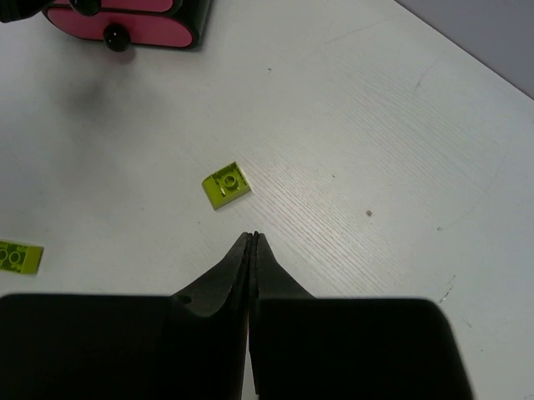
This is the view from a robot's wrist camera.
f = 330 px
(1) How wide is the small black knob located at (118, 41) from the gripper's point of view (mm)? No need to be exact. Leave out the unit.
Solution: 28
